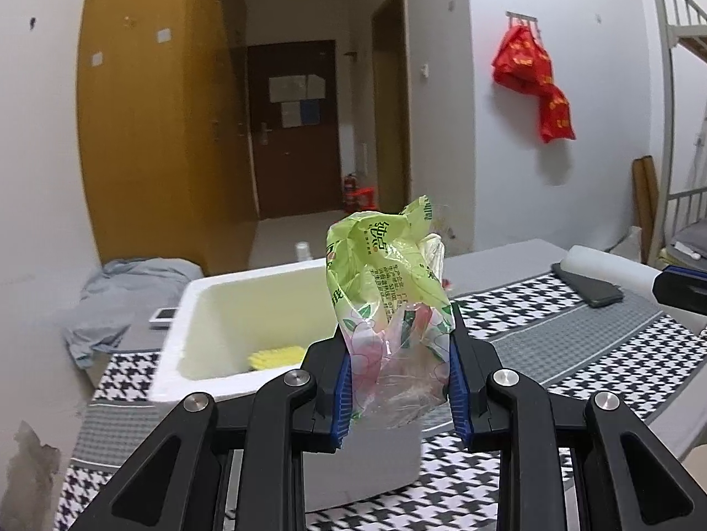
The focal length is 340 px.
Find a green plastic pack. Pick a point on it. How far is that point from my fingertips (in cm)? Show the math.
Where the fingertips would meet: pixel (399, 313), depth: about 13.1 cm
Green plastic pack: pixel (383, 260), depth: about 11.2 cm
Ahead = object depth - fingertip depth = 11.2 - 13.1 = -1.9 cm
Right of the fingertips: about -0.5 cm
Down from the fingertips: about -2.3 cm
Total distance = sqrt(ahead^2 + right^2 + down^2) = sqrt((-1.9)^2 + (-0.5)^2 + (-2.3)^2) = 3.0 cm
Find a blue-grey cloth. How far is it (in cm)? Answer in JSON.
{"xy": [119, 295], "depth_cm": 98.4}
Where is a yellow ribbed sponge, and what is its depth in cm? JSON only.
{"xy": [285, 355], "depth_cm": 28.9}
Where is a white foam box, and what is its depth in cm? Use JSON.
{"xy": [236, 315], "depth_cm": 29.9}
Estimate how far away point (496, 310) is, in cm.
52.2
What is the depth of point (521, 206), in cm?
169.2
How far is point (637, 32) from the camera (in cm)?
170.0
